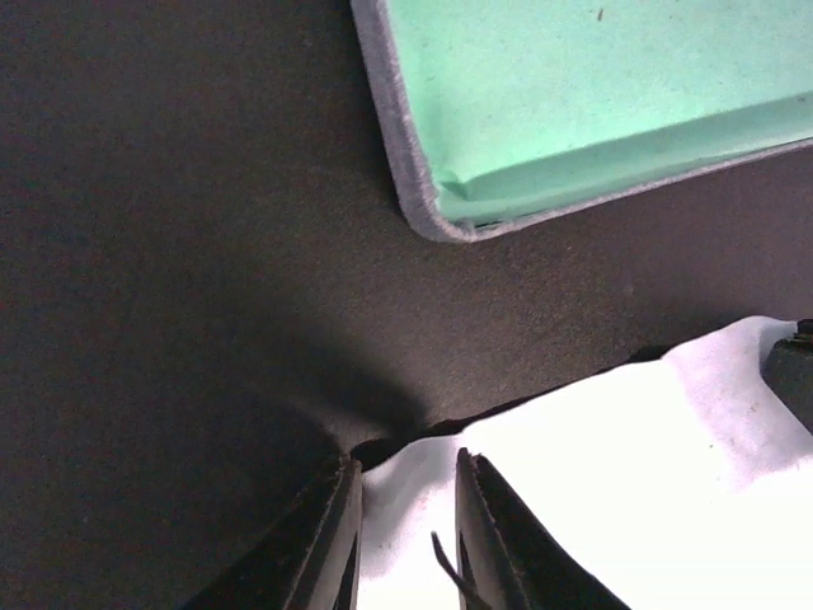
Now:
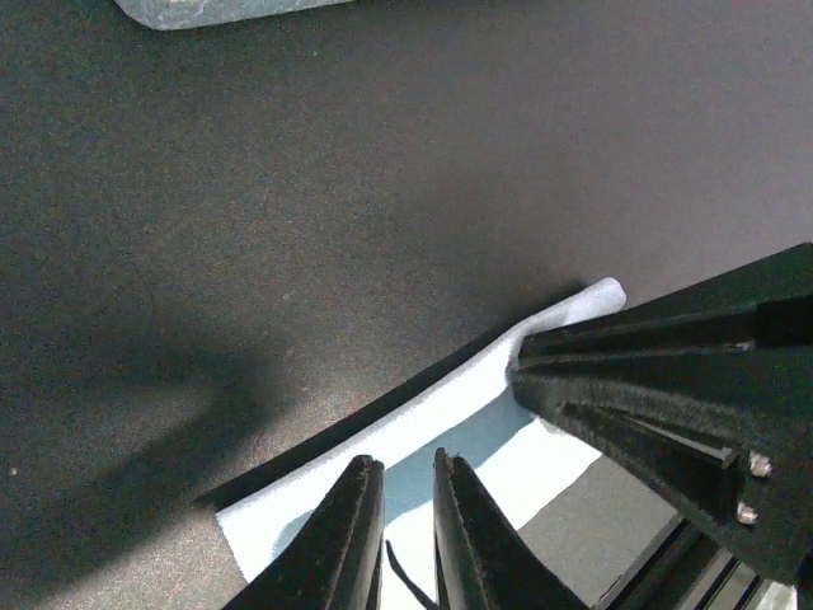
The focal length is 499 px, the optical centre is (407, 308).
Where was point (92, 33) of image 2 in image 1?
[376, 241]
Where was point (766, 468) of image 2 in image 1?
out of view
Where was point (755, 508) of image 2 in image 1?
out of view
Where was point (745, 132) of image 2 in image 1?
out of view
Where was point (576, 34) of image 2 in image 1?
out of view
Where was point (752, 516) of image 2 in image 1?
out of view
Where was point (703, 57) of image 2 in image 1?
out of view
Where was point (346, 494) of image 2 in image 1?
on the gripper
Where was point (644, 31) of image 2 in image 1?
out of view
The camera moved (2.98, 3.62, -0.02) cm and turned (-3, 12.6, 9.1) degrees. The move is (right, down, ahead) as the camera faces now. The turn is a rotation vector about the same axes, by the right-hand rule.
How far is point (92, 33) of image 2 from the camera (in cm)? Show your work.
In image 1: (376, 241)
Lens distortion: small
With the camera's turn undone = (376, 241) rotated by (3, -12.6, -9.1) degrees = (249, 226)
Parallax in y = 226 - 33 = 193 px
Pixels from centre = 226 - 308 = -82 px
Depth = (focal length · move down - pixels from centre · move ahead) / parallax = (499 · 3.62 - (-82) · (-0.02)) / 193 = (1806.38 - 1.64) / 193 = 1804.74 / 193 = 9.4 cm
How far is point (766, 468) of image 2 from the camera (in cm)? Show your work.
In image 1: out of view, so can't triangulate
Depth ≈ 10.7 cm
